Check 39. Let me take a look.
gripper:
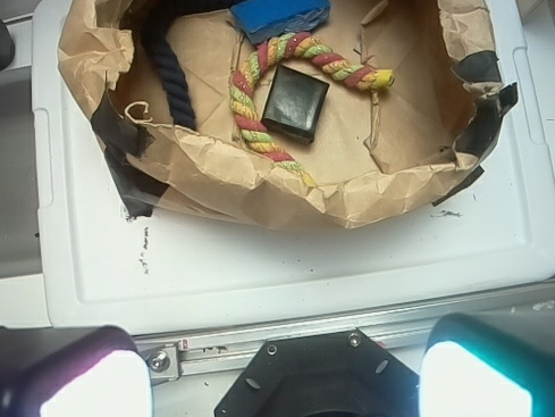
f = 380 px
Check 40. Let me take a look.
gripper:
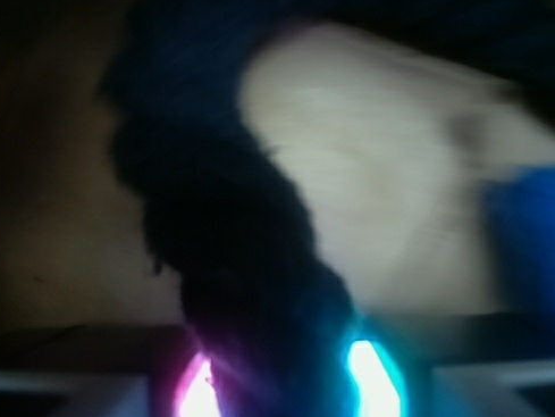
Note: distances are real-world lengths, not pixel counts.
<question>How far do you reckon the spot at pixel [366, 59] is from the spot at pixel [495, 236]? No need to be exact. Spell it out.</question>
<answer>five centimetres</answer>
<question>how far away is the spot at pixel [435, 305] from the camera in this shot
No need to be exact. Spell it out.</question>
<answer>nine centimetres</answer>
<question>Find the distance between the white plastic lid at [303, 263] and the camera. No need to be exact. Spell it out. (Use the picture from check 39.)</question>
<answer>twenty-nine centimetres</answer>
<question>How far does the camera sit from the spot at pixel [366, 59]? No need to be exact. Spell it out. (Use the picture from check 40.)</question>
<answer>nine centimetres</answer>
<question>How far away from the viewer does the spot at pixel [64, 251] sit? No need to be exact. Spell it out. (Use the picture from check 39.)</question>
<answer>twenty-nine centimetres</answer>
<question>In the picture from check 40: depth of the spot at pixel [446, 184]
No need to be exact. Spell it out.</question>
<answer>nine centimetres</answer>
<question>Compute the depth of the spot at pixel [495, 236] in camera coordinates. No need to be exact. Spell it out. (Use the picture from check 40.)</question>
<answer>nine centimetres</answer>
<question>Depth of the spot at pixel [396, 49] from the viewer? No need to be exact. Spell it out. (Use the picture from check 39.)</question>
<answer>thirty-one centimetres</answer>
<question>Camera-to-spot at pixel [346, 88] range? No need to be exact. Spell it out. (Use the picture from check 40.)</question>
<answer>nine centimetres</answer>
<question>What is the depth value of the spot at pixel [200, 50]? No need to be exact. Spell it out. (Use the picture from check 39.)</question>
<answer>thirty-one centimetres</answer>
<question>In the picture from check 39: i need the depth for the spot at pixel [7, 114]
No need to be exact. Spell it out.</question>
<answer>thirty-one centimetres</answer>
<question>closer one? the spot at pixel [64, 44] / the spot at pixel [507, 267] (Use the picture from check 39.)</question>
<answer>the spot at pixel [64, 44]</answer>
